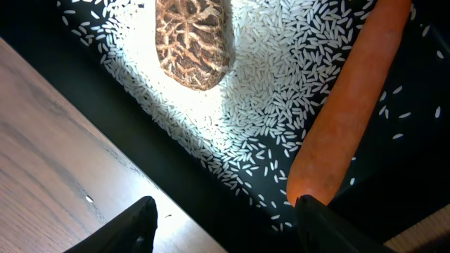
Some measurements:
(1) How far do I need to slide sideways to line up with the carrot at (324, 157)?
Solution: 5.7 centimetres right.
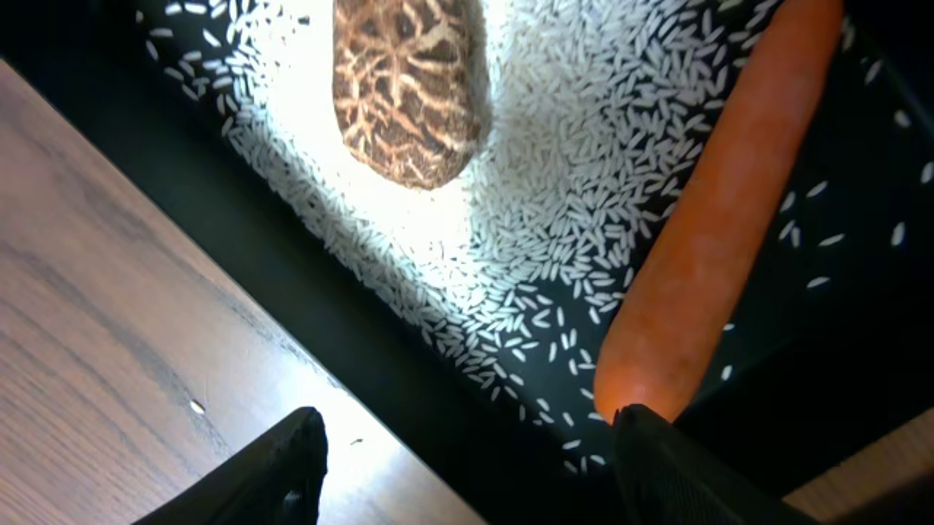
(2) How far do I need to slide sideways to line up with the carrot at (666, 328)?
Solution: 5.7 centimetres right.
